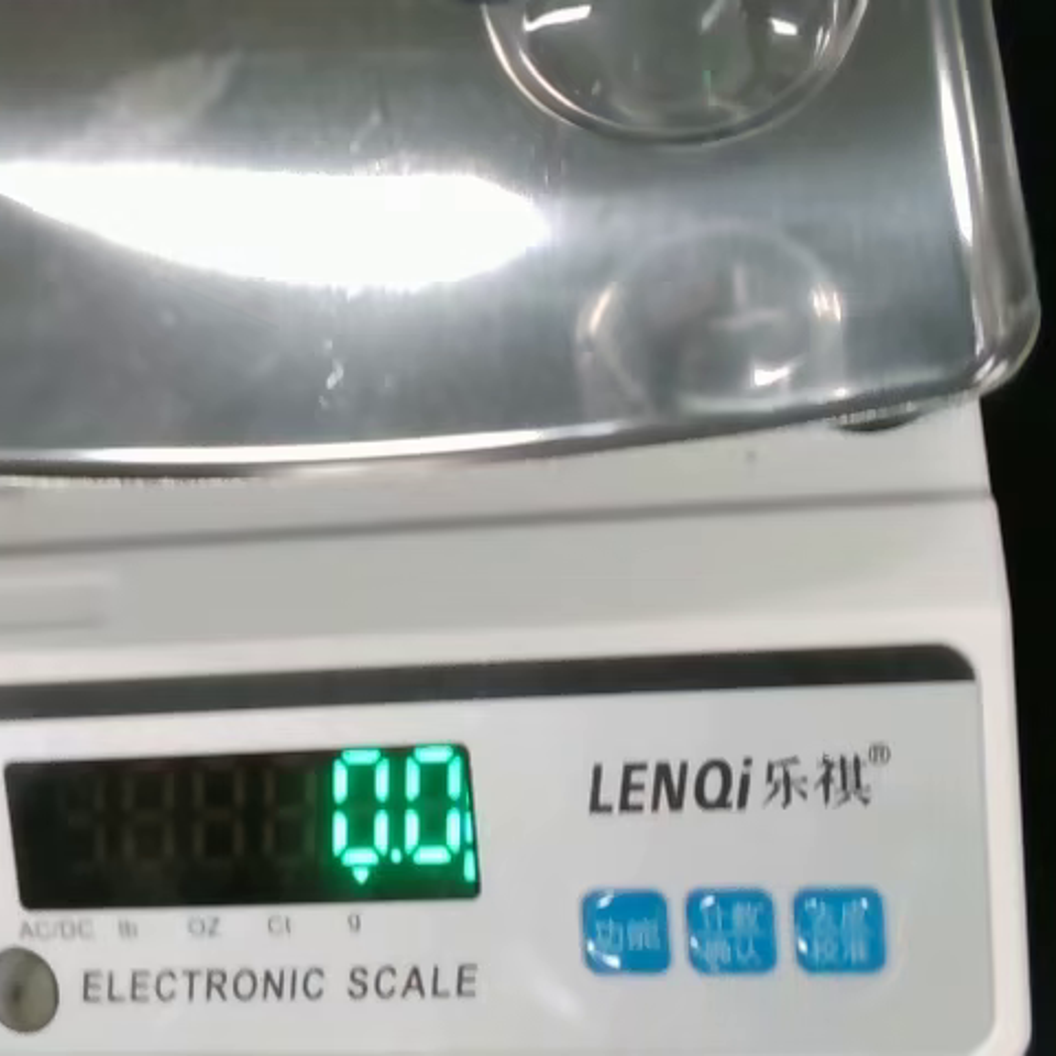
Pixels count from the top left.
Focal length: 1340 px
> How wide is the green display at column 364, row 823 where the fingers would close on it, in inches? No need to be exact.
1 inch wide.
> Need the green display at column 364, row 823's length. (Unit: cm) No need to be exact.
around 8 centimeters
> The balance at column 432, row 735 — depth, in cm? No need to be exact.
Maybe 21 centimeters.
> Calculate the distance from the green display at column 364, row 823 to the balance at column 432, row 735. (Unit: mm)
Somewhere around 18 millimeters.
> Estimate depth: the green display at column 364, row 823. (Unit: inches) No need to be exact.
Roughly 8 inches from the viewpoint.
